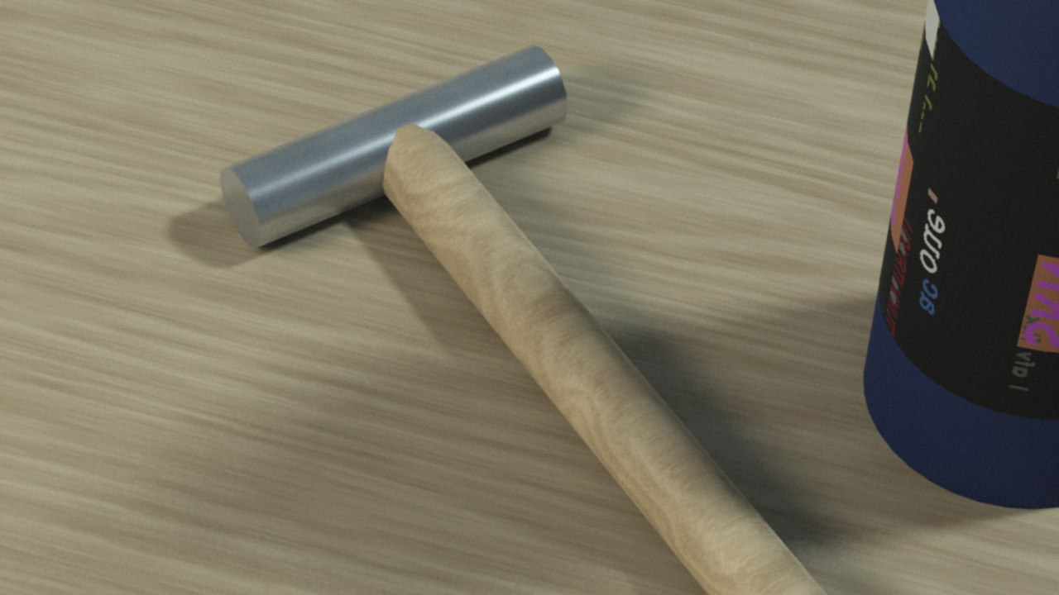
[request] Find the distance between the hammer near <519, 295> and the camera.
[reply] about 32.2 inches
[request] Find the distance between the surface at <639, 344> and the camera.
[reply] about 33.0 inches
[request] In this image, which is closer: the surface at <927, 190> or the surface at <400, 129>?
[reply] the surface at <927, 190>
